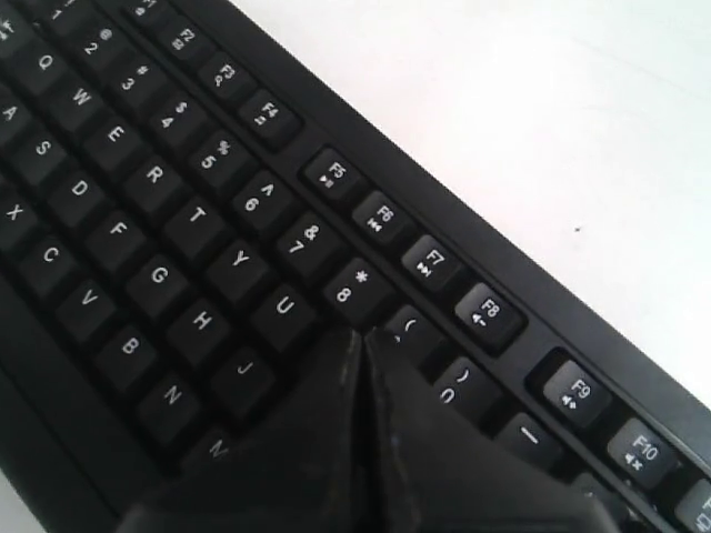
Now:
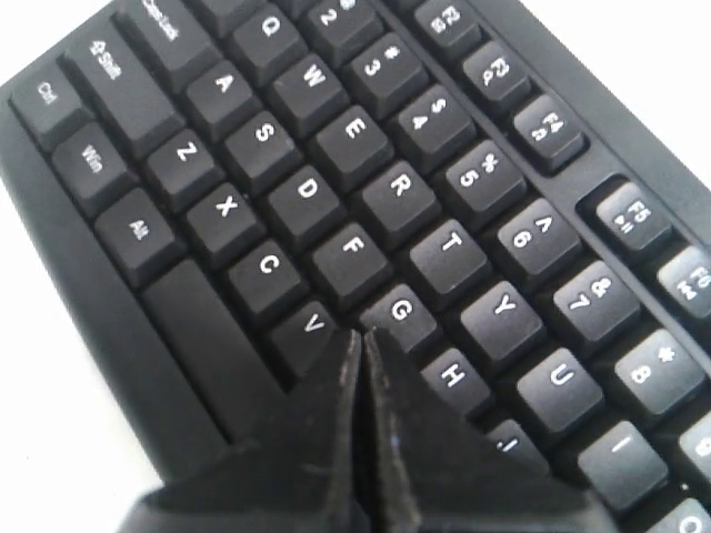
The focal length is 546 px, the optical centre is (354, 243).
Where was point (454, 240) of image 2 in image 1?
[199, 212]
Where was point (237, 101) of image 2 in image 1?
[18, 124]
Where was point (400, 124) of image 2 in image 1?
[150, 125]
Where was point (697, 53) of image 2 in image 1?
[411, 37]
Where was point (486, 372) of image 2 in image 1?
[231, 315]
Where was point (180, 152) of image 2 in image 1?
out of view
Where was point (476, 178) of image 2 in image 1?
[213, 160]
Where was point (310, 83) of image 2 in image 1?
[77, 101]
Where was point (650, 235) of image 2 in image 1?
[346, 186]
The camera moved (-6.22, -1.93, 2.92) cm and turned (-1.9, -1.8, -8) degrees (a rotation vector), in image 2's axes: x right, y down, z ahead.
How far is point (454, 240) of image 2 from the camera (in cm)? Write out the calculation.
Match in image 1: (199, 212)
Lens distortion: small
Corrected for the turn = (199, 212) rotated by (1.9, 1.8, 8) degrees = (224, 174)
Parallax in x = 224 - 454 = -230 px
Pixels from centre = 224 - 354 = -130 px
Depth = (focal length · move right - pixels from centre · move ahead) / parallax = (546 · (-6.22) - (-130) · 2.92) / (-230) = (-3396.12 - (-379.6)) / (-230) = -3016.52 / (-230) = 13.1 cm
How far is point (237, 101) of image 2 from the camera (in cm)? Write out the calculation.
Match in image 1: (18, 124)
Lens distortion: small
Corrected for the turn = (18, 124) rotated by (1.9, 1.8, 8) degrees = (59, 63)
Parallax in x = 59 - 237 = -178 px
Pixels from centre = 59 - 354 = -295 px
Depth = (focal length · move right - pixels from centre · move ahead) / parallax = (546 · (-6.22) - (-295) · 2.92) / (-178) = (-3396.12 - (-861.4)) / (-178) = -2534.72 / (-178) = 14.2 cm
